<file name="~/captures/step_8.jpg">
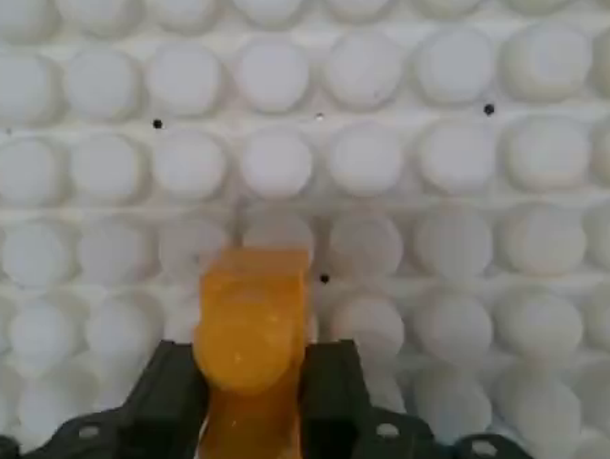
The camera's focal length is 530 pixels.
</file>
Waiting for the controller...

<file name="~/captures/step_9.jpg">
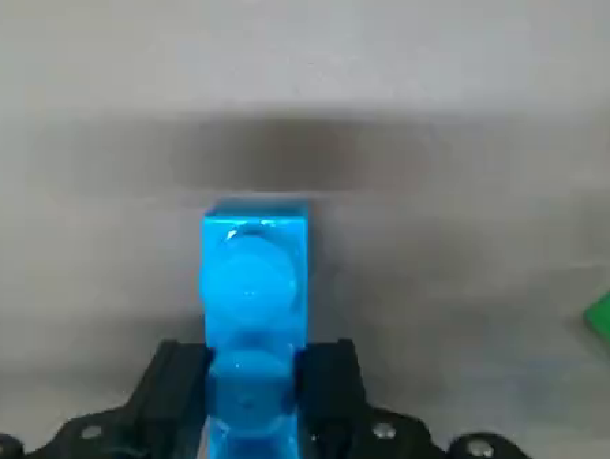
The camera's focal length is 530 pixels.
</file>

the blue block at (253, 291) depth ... 5.4 in
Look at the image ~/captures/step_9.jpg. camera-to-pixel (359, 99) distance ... 7.2 in
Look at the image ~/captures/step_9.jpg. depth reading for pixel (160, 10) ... 7.1 in
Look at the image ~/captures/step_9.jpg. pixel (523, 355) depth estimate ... 7.9 in
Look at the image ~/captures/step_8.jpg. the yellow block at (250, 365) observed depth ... 4.8 in
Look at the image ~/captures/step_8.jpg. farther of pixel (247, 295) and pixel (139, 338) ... Pixel (139, 338)
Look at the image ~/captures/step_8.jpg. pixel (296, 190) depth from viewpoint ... 7.4 in
